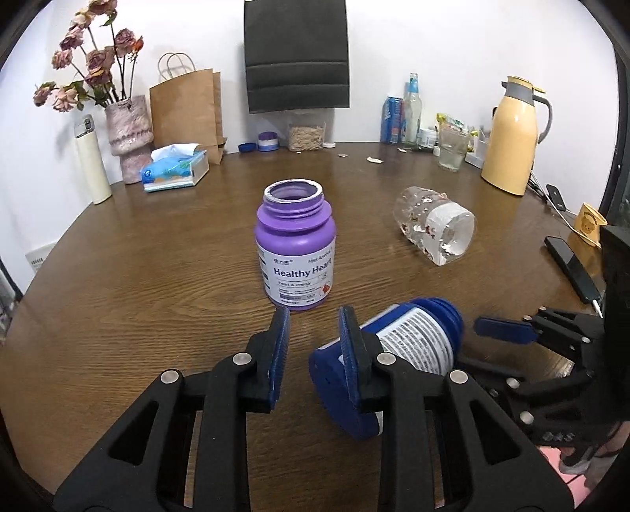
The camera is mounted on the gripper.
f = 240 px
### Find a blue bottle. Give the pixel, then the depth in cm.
[420, 334], 11.4cm

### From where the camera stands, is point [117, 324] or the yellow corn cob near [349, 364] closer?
not found

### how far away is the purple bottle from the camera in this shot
16.8cm

